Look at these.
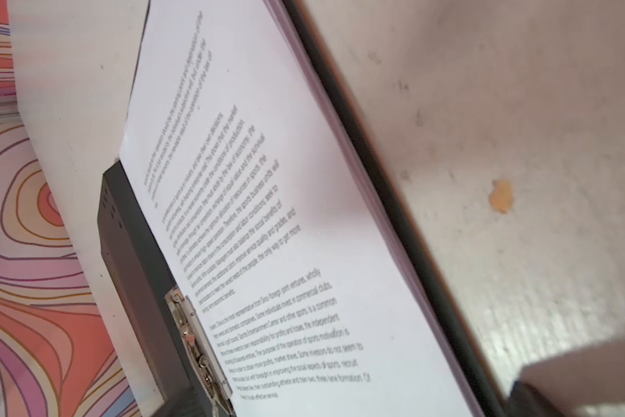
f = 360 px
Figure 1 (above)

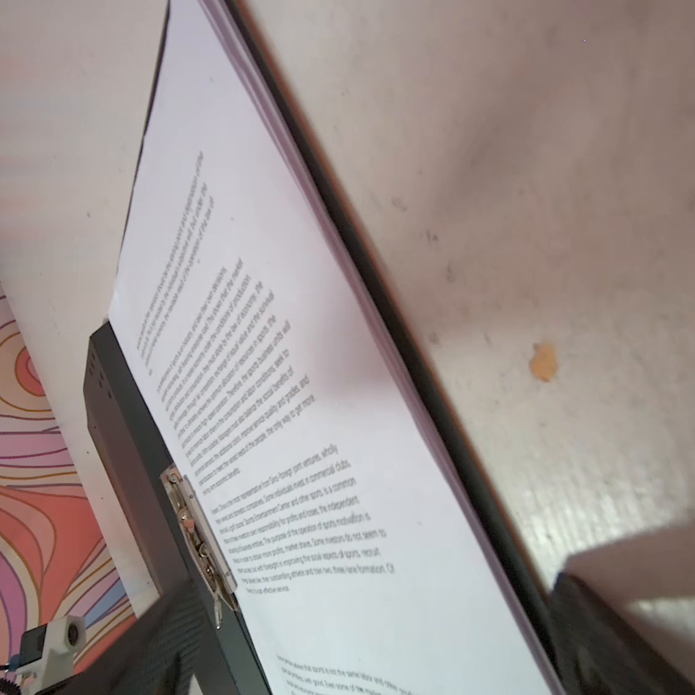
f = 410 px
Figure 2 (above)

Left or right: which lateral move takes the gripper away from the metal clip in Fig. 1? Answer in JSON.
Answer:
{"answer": "right"}
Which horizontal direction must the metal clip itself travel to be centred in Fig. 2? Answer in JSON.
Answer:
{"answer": "right"}
